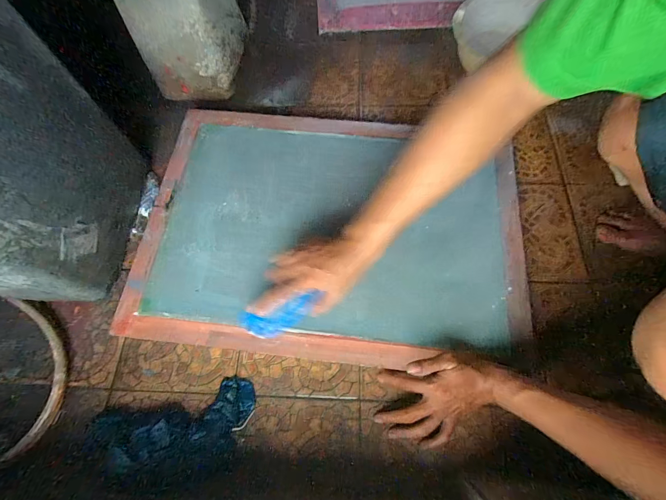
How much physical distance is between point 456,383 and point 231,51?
779 millimetres

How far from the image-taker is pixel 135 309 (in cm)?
50.3

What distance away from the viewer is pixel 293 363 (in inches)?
18.94

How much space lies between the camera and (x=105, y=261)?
1.633 ft

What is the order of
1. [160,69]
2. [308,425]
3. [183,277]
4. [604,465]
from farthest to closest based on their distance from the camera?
[160,69] → [183,277] → [308,425] → [604,465]

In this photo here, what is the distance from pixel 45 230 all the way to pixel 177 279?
0.595 feet

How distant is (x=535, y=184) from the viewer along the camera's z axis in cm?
57.8

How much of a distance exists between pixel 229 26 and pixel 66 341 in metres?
0.701

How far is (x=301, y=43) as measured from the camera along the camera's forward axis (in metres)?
0.757

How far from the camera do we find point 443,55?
0.698 m

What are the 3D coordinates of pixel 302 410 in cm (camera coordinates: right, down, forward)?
(-4.6, 24.4, 45.7)

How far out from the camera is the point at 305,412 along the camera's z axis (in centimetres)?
45.6

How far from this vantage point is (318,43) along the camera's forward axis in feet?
2.515

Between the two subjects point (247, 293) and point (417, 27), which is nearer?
point (247, 293)

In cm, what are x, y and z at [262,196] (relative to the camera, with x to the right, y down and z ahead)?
(-13.2, -10.0, 56.5)

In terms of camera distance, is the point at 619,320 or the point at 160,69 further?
the point at 160,69

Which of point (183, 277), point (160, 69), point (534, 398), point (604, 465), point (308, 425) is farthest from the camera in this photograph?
point (160, 69)

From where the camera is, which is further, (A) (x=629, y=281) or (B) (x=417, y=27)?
(B) (x=417, y=27)

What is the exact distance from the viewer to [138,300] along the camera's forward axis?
1.668ft

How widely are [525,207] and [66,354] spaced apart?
2.752ft

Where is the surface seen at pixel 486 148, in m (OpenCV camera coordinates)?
(0.163, -0.107, 0.319)

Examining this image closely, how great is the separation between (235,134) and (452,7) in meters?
0.578

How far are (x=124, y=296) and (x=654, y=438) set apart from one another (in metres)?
0.687
